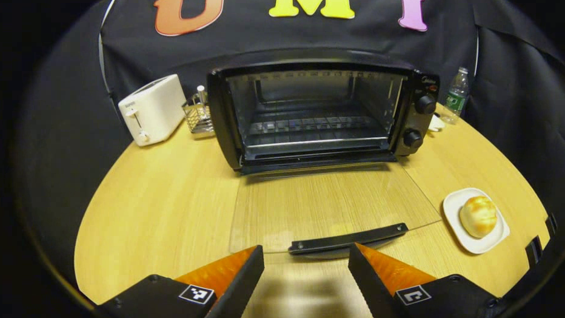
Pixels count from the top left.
measured depth of the spot at (172, 237) (centimeters): 23
measured depth of the spot at (380, 90) (centimeters): 30
the spot at (205, 167) depth (centimeters): 35
larger camera distance the spot at (187, 155) or the spot at (287, 44): spot at (287, 44)
range to the spot at (455, 166) (centimeters): 28
